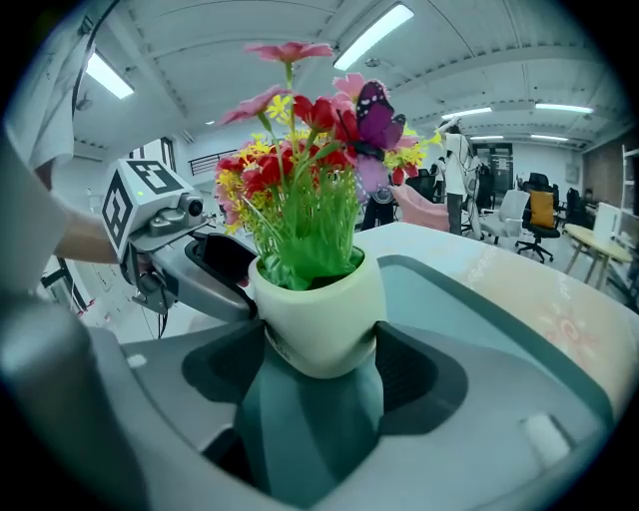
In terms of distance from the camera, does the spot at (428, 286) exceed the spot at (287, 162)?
yes

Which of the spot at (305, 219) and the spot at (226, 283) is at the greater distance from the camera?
the spot at (226, 283)

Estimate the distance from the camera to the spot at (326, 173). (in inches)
2.9 inches

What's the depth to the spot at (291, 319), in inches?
3.1 inches

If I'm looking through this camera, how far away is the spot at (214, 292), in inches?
3.8 inches

